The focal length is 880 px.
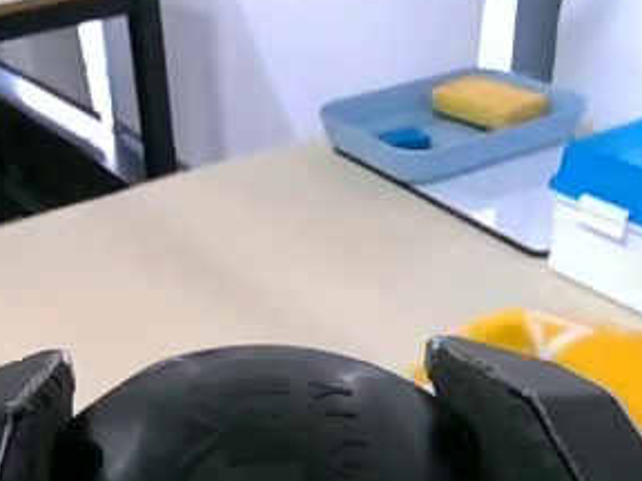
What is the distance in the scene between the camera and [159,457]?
0.254 feet

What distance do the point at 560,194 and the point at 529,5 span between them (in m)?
0.484

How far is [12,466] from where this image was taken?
70 millimetres

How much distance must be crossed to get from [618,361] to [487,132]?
59.5 centimetres

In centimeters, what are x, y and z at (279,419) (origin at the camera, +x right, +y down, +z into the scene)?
(-0.4, 1.7, 8.1)

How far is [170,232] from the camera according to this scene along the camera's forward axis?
2.511 feet

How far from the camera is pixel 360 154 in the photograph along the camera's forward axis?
86.0cm

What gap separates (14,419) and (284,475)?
24 mm

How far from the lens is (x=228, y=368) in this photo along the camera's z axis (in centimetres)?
8.8

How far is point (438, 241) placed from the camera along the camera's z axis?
0.740 meters

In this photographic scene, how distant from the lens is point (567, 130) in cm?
88.0

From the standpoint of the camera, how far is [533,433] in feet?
0.254

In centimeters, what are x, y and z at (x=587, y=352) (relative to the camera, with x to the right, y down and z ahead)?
(9.4, 4.1, 33.3)

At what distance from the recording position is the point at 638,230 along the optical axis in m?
0.612

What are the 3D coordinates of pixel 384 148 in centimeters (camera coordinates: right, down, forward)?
(5.4, -8.2, 82.2)
